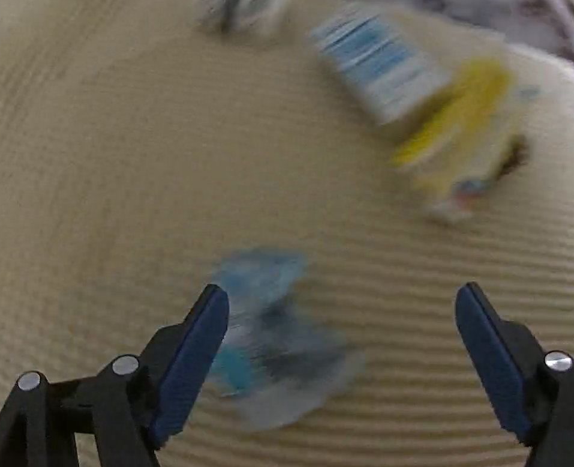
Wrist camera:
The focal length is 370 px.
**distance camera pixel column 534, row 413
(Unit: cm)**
~5.8 centimetres.

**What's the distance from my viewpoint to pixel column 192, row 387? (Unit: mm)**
~89 millimetres.

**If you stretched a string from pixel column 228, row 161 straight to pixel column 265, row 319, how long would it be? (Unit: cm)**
~11.8 centimetres.

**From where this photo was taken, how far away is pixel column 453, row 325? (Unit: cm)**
~19.8 centimetres.

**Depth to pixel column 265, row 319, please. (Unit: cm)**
~16.8 centimetres.

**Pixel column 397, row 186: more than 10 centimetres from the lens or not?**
Yes.

